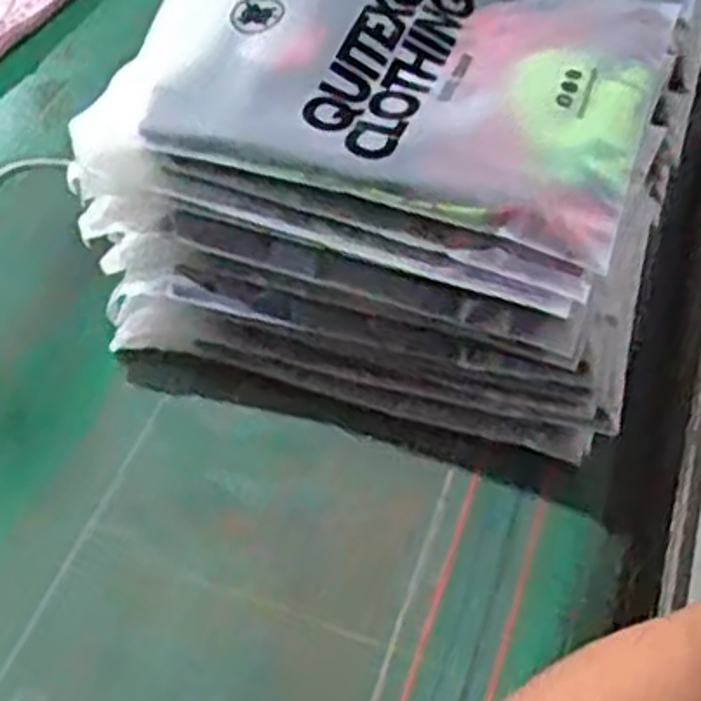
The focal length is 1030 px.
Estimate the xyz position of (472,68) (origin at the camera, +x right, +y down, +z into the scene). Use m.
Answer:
(0.078, -0.180, 0.653)

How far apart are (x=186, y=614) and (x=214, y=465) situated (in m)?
0.108

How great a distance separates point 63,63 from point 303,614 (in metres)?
0.633

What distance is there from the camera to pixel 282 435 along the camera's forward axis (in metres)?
0.733

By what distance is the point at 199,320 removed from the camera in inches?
27.95

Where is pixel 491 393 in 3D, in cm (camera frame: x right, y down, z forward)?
(9.2, 2.8, 67.6)

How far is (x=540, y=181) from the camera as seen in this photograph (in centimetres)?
57.7

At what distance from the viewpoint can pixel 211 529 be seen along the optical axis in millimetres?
681

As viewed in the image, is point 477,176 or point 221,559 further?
point 221,559

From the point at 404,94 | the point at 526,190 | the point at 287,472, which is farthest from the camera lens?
the point at 287,472

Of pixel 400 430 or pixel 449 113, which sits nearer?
pixel 449 113

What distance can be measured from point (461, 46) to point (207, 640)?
1.357 feet

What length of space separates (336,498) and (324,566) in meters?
0.050

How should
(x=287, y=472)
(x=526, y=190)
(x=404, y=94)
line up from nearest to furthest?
(x=526, y=190), (x=404, y=94), (x=287, y=472)

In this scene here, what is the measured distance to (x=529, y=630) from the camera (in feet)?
2.210

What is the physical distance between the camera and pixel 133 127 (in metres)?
0.639

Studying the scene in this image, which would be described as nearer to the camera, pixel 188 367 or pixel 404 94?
pixel 404 94

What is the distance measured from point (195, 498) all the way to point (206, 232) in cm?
18.0

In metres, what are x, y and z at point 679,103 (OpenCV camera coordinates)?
(0.254, -0.191, 0.793)

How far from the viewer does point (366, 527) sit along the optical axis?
691mm

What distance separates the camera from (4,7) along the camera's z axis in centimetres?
105.1

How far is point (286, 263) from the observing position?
64.6cm

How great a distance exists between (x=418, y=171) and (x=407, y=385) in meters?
0.166
